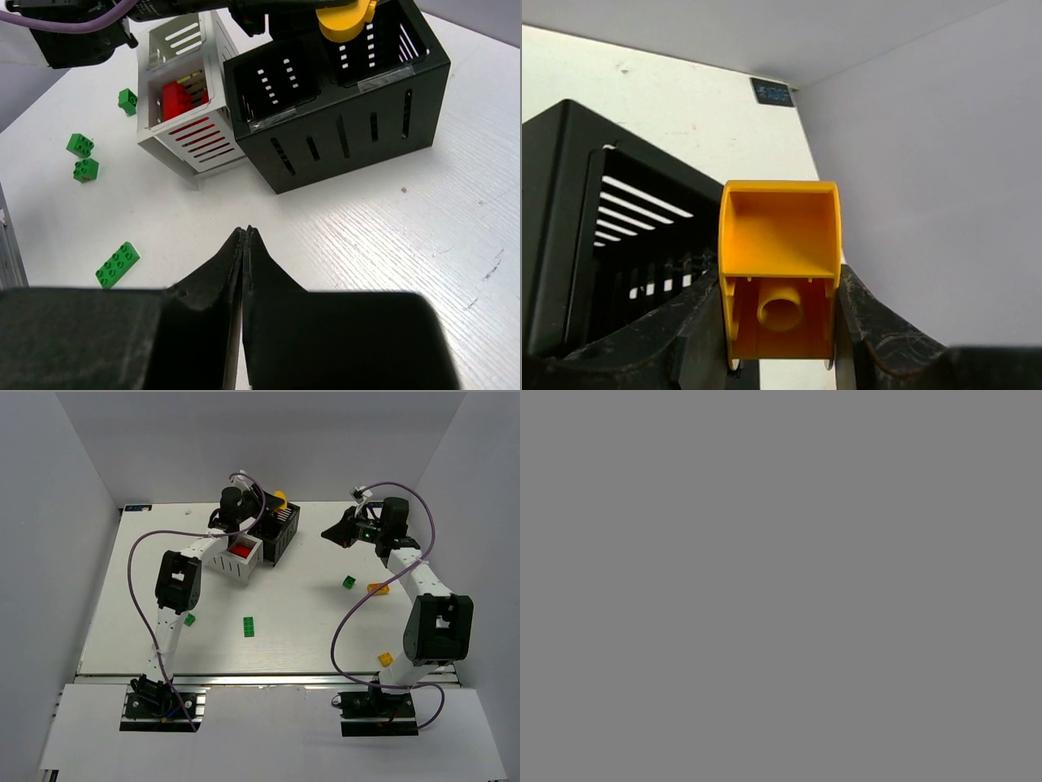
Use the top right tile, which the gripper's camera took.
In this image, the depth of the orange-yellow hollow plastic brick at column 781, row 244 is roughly 12 cm.
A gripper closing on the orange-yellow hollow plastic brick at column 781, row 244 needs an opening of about 3 cm.
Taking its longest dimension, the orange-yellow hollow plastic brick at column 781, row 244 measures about 5 cm.
